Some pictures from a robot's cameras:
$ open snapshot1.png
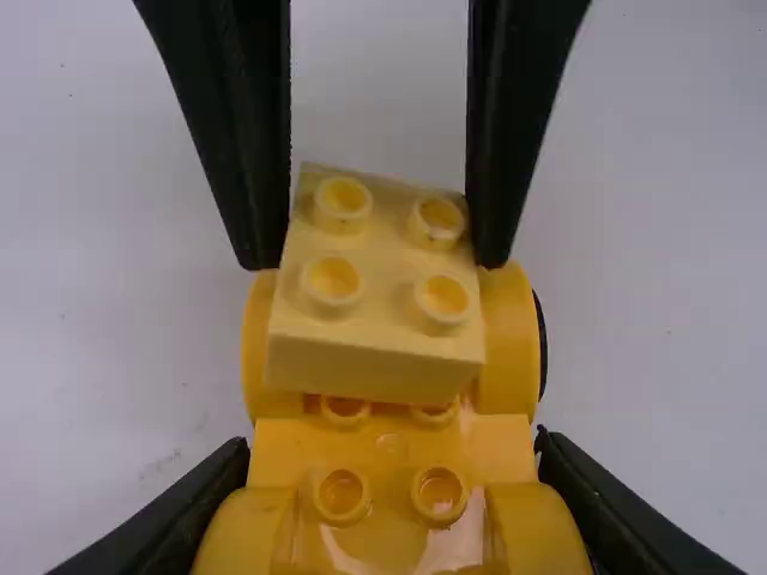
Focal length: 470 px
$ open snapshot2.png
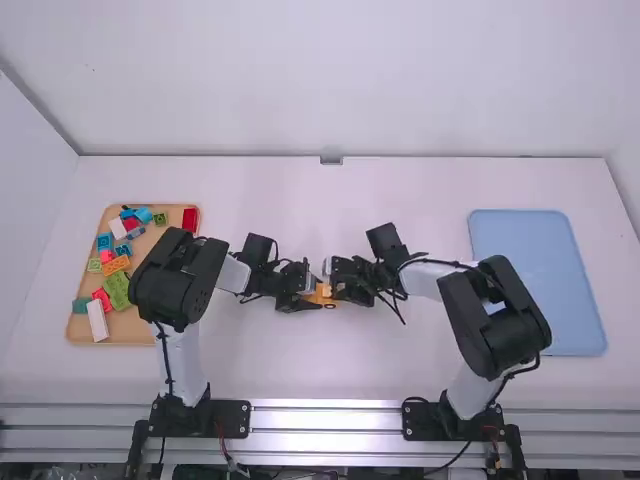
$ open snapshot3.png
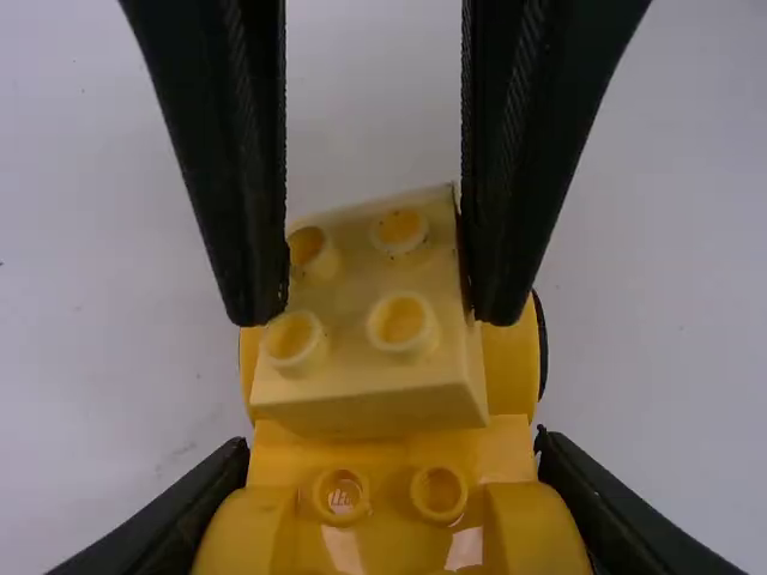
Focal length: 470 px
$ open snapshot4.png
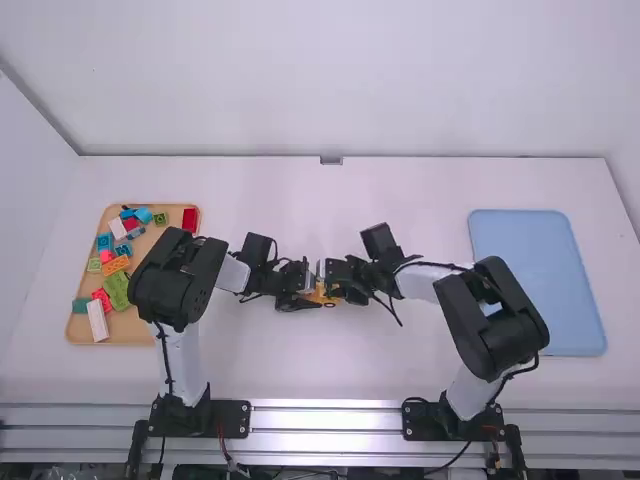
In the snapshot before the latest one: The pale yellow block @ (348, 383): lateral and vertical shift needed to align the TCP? 0.7 centimetres to the left and 3.1 centimetres up
